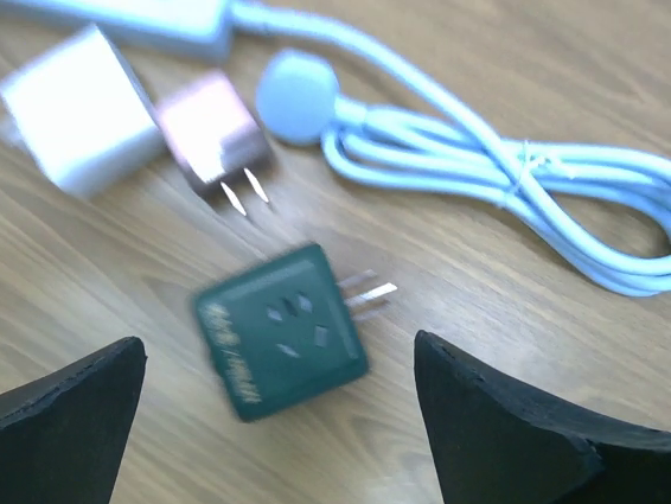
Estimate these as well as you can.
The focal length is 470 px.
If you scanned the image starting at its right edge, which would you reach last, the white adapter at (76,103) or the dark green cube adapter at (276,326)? The white adapter
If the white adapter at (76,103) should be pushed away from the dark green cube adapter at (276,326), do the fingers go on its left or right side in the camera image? Right
